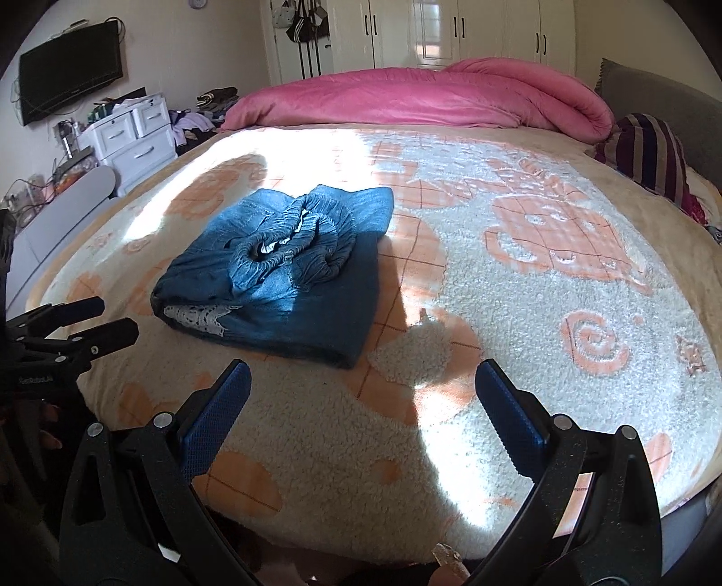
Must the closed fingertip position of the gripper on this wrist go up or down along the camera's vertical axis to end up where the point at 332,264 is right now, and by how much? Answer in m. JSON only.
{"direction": "up", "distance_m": 0.054}

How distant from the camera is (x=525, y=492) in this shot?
10.7 cm

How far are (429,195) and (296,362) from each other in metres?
0.279

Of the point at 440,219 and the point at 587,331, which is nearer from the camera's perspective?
the point at 587,331

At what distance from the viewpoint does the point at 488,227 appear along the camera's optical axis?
0.291m

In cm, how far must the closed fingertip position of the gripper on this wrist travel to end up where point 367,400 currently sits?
4.8

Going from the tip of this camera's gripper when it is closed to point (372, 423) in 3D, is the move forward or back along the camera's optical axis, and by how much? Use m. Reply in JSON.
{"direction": "forward", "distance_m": 0.023}

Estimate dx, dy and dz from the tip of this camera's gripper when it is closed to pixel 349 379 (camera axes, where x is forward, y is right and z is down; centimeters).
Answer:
(4.5, -0.9, 2.3)

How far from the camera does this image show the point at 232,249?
21.0 cm

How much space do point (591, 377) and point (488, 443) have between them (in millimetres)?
98

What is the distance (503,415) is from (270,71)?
3863mm

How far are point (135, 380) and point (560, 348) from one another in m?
0.355

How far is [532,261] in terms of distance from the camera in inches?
9.52

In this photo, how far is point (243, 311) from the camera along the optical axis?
0.630 feet

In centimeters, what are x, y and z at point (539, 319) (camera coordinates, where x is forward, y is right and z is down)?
(19.0, 14.5, 2.6)

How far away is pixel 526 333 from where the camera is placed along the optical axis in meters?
0.183

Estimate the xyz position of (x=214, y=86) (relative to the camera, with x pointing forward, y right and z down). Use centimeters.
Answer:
(179.9, -136.0, -186.6)

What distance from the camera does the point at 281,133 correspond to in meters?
0.657

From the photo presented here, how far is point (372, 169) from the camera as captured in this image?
1.412 feet

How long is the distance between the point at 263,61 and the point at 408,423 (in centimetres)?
376.8

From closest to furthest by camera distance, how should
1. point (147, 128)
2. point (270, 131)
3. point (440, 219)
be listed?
point (440, 219), point (270, 131), point (147, 128)

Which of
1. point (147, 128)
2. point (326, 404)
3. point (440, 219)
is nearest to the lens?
point (326, 404)

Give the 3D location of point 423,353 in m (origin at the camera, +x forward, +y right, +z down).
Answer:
(0.183, 0.043, 0.045)

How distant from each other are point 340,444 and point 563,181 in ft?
1.632

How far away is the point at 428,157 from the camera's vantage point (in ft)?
1.517

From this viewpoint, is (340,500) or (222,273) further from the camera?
(222,273)

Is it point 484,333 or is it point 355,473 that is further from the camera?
point 484,333
